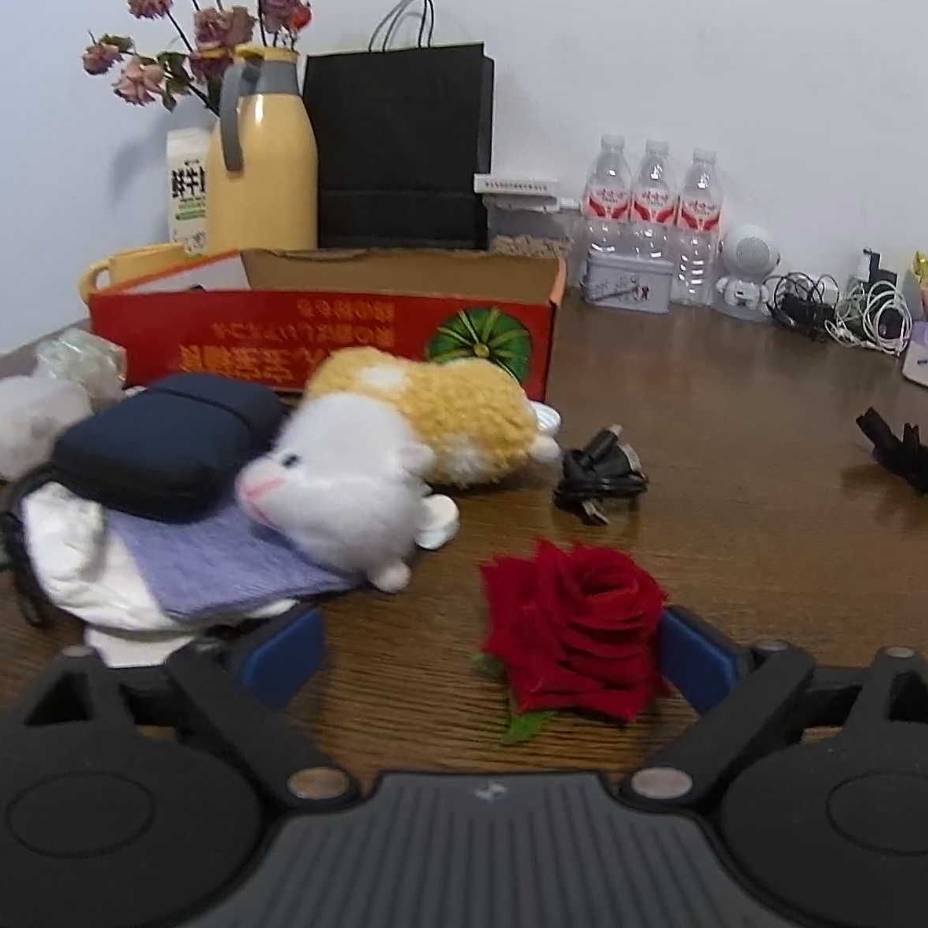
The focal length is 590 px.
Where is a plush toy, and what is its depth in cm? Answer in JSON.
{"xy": [341, 487], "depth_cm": 17.7}
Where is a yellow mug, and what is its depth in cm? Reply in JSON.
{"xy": [148, 260], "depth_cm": 53.1}
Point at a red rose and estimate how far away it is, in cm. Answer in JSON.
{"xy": [571, 621], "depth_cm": 14.8}
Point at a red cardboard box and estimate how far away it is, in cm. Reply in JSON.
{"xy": [262, 316], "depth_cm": 32.1}
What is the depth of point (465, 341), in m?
0.314
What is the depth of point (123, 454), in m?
0.177
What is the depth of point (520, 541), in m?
0.231
